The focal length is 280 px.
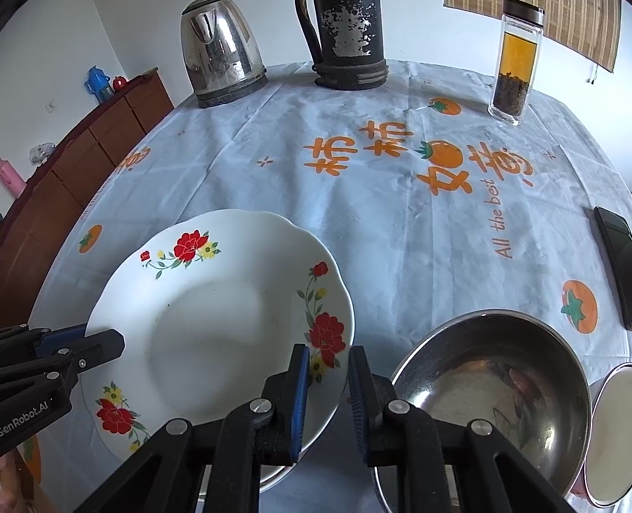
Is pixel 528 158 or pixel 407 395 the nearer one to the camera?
pixel 407 395

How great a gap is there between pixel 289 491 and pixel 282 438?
116mm

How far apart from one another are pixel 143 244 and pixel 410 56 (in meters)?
1.521

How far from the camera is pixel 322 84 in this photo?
43.6cm

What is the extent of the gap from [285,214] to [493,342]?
204 mm

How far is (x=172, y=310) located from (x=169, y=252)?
0.043 meters

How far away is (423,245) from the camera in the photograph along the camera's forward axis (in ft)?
0.711

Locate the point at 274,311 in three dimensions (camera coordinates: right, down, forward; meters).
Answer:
(-0.025, 0.033, 0.160)

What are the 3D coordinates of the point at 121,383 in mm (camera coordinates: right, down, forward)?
(-126, 77, 129)

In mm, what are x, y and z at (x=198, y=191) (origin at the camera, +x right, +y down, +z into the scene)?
(-144, -82, 309)

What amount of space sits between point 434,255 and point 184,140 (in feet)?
1.412

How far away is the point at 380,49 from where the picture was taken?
0.364 meters

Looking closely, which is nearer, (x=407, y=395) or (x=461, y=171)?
(x=407, y=395)

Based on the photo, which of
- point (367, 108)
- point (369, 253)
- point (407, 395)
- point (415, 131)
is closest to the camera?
point (407, 395)

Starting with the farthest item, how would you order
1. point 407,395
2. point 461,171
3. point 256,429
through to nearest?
point 461,171, point 407,395, point 256,429

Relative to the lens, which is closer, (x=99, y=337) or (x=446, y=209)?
(x=99, y=337)

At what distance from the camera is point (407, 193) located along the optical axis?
0.825 ft

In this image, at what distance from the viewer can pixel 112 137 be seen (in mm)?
1489

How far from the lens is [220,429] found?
6.3 cm

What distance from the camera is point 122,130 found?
61.51 inches

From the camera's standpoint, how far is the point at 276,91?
45.8cm

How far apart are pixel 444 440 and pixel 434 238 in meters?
0.185

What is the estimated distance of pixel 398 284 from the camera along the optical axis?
20.1 cm
